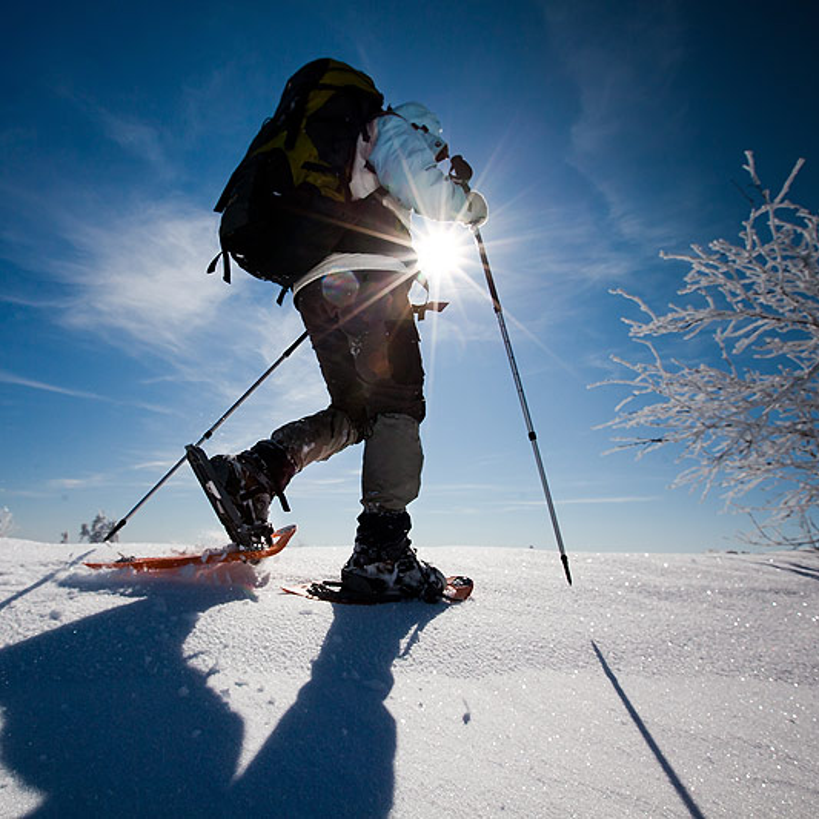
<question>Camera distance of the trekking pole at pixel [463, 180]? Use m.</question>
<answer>1.8 meters</answer>
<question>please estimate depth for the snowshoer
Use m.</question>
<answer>1.7 meters</answer>
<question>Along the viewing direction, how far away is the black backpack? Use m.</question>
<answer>1.6 meters</answer>
